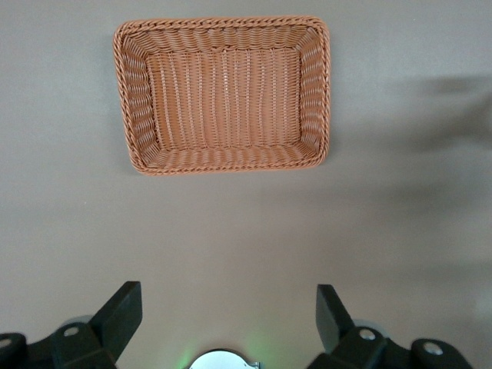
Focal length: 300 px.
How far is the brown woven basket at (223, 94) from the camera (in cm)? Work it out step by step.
Actual span ≈ 34.6 cm
Edges: (120, 98), (329, 89)
Span in pixels = sqrt((329 - 120)^2 + (98 - 89)^2) = 209 px
Distance = focal length * actual span / span in pixels = 300 * 34.6 / 209 = 49.7 cm
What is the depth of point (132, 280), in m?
0.631
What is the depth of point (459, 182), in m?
0.617
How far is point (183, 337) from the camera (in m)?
0.675
